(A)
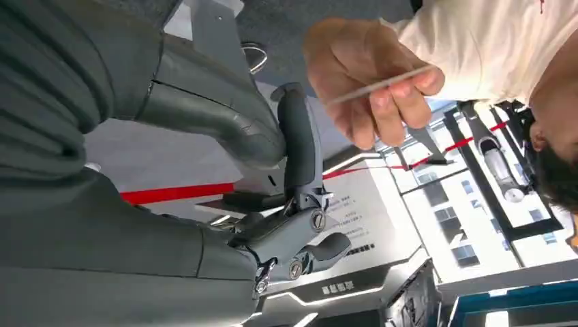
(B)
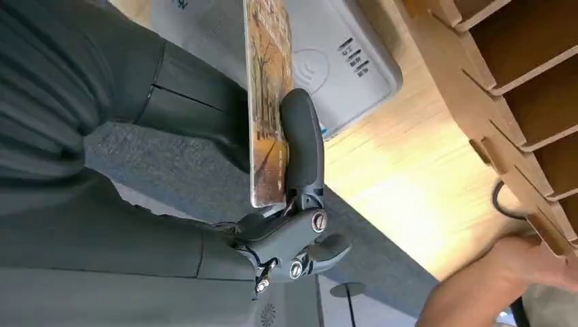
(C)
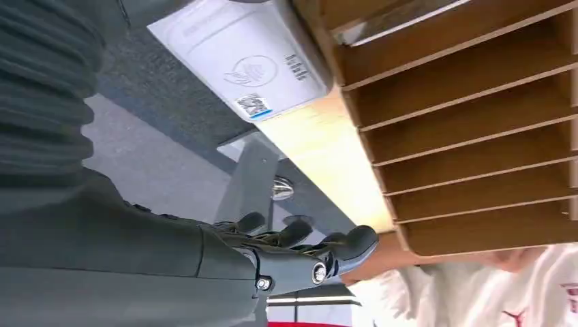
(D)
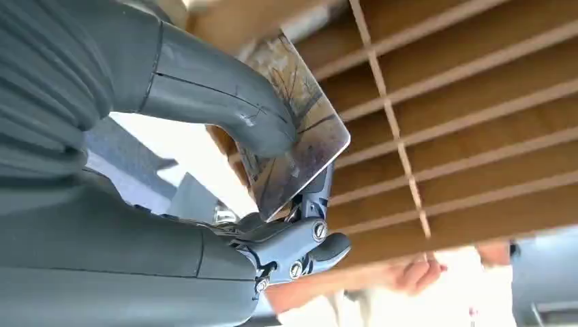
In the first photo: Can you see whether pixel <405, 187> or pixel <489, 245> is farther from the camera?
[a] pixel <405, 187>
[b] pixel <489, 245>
[a] pixel <405, 187>
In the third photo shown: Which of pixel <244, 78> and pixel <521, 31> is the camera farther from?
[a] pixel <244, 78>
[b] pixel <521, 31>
[a] pixel <244, 78>
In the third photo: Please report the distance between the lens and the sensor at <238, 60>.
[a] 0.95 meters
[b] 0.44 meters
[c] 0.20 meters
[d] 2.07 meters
[c] 0.20 meters
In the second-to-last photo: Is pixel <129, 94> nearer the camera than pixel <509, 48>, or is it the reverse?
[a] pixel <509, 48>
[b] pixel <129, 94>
[a] pixel <509, 48>
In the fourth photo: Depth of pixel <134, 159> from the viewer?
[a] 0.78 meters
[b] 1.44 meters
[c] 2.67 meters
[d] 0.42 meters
[b] 1.44 meters
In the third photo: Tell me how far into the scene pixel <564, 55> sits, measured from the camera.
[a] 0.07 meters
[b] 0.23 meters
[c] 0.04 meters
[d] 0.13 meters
[d] 0.13 meters
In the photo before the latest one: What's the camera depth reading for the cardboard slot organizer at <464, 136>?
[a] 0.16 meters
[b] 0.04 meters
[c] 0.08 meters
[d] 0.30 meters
[a] 0.16 meters
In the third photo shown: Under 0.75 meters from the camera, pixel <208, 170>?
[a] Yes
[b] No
[b] No
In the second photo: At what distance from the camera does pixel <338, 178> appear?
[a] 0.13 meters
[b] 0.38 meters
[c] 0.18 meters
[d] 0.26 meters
[d] 0.26 meters
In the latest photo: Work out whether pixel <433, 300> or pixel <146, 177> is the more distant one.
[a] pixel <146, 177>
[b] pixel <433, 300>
[a] pixel <146, 177>
